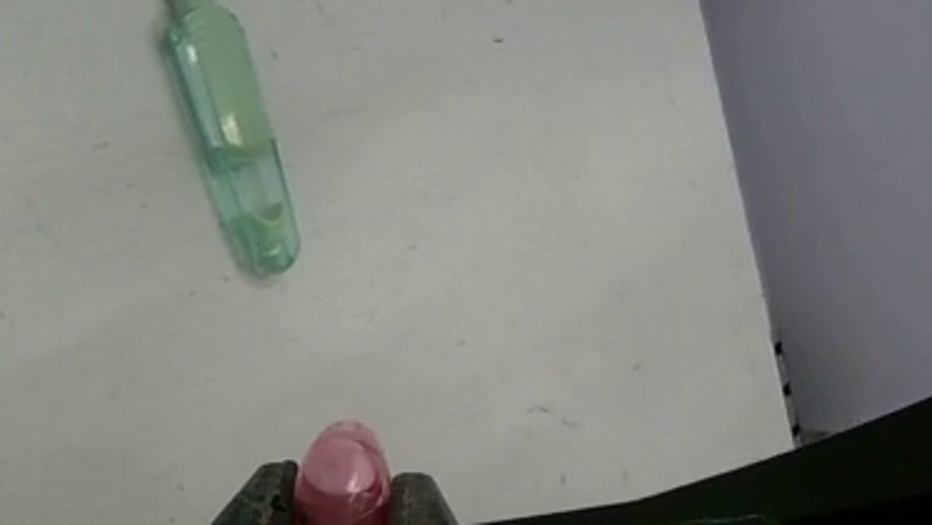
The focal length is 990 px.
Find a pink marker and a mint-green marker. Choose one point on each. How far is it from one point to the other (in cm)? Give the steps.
Pink marker: pixel (343, 478), depth ~ 12.7 cm
Mint-green marker: pixel (206, 41), depth ~ 30.7 cm
Gap across the image ~ 13.0 cm
Depth gap = 30.7 - 12.7 = 18.0 cm
Total distance = sqrt(gap across the image**2 + depth gap**2) = sqrt(13.0**2 + 18.0**2) = 22.2 cm
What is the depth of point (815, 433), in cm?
67.5
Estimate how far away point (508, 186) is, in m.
0.428
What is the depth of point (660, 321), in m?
0.511
